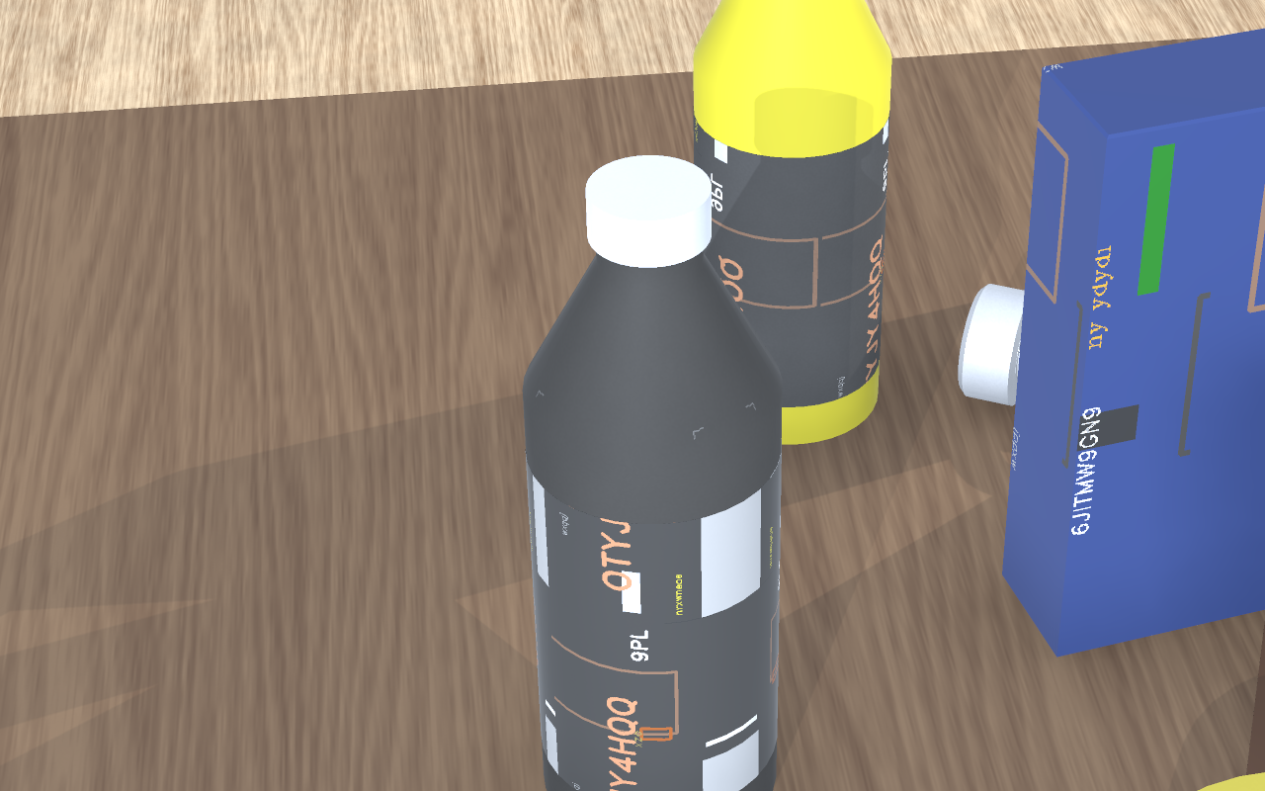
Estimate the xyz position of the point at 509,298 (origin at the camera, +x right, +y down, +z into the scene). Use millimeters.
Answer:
(-43, -34, 935)

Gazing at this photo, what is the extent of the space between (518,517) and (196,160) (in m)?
0.26

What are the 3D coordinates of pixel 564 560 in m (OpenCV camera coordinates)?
(-0.017, 0.041, 0.667)

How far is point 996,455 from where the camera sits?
2.805 feet

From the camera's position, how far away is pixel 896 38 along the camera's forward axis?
269.7 cm

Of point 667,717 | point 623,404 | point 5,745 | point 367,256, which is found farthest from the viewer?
point 367,256

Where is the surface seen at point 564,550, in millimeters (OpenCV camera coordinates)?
(-17, 39, 665)

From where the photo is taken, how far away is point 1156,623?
2.548 feet

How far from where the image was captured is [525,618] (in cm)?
79.4

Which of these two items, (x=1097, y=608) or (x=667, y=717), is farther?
(x=1097, y=608)

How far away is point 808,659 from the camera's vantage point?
777 mm

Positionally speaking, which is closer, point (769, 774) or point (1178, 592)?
point (769, 774)

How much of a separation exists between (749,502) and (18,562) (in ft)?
0.90

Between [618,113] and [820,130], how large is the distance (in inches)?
10.04

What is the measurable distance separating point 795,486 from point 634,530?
0.20 meters

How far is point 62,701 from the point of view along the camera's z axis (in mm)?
769

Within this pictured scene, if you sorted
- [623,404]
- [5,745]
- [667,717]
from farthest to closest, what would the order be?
[5,745] → [667,717] → [623,404]

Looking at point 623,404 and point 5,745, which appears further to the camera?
point 5,745

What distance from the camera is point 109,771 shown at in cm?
74.4

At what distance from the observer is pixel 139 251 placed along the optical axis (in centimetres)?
96.5

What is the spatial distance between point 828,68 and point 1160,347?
0.14 meters

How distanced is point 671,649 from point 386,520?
185 mm

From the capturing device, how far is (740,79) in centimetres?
79.2
